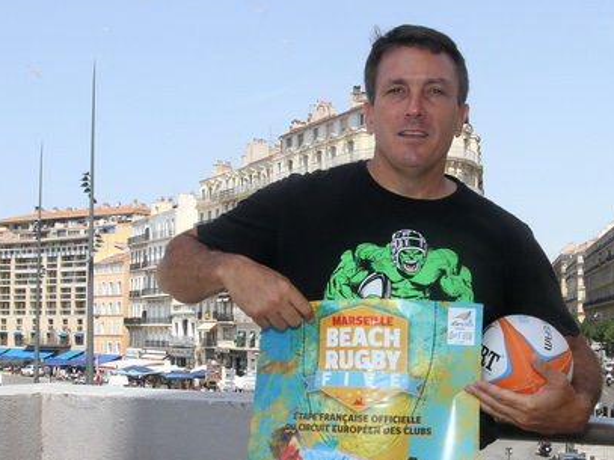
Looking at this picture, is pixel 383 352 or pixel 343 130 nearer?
pixel 383 352

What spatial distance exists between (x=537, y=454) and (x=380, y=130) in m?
3.92

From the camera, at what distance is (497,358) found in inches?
85.4

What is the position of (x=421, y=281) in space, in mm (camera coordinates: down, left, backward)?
(132, -298, -2174)

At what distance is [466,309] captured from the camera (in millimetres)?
2095

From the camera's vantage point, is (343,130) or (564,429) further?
(343,130)

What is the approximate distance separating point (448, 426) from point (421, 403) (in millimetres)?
87

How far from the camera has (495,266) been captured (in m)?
2.27

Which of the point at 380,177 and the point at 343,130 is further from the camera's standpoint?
the point at 343,130

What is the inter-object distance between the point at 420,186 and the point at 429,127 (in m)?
0.17

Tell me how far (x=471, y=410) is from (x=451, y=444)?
0.10 m

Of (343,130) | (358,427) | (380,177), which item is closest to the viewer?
(358,427)

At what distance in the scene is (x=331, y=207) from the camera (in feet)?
7.73

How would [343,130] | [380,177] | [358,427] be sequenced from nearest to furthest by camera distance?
[358,427] → [380,177] → [343,130]

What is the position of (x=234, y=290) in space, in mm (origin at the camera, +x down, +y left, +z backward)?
(157, 184, -2218)

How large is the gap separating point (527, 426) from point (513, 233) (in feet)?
1.80

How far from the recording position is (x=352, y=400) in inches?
80.8

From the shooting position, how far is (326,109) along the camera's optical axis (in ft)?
234

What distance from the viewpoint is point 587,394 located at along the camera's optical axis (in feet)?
7.37

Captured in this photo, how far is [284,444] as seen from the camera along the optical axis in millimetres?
2076

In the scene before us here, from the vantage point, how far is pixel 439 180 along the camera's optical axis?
7.86 feet

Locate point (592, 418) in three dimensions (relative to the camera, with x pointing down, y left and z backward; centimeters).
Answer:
(54, -82, -233)

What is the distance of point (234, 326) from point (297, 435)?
78781mm
